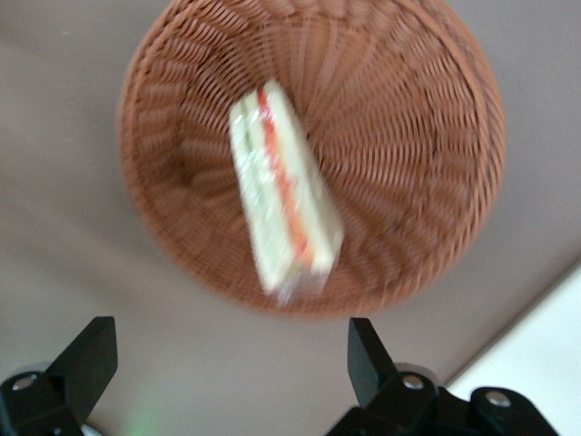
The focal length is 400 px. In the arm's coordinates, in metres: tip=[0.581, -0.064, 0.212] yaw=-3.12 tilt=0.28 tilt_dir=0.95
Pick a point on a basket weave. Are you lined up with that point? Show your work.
Basket weave: pixel (385, 76)
Spot straight below the gripper: (275, 208)
Gap right in the picture ~ 0.075 m
Gap up in the picture ~ 0.079 m
Picture right, in the arm's axes = (cos(yaw), sin(yaw)) = (cos(-3.12), sin(-3.12)) = (-1.000, -0.022)
Picture up, in the arm's axes = (-sin(yaw), cos(yaw)) = (0.022, -1.000)
Move = gap right * picture right + gap up * picture up = 0.075 * (-1.000, -0.022) + 0.079 * (0.022, -1.000) = (-0.073, -0.081) m
New position = tip + move = (0.581, -0.064) + (-0.073, -0.081) = (0.508, -0.145) m
Distance to move = sqrt((-0.073)**2 + (-0.081)**2) = 0.109 m
Lined up (within 0.02 m)? 0.109 >= 0.02, so no
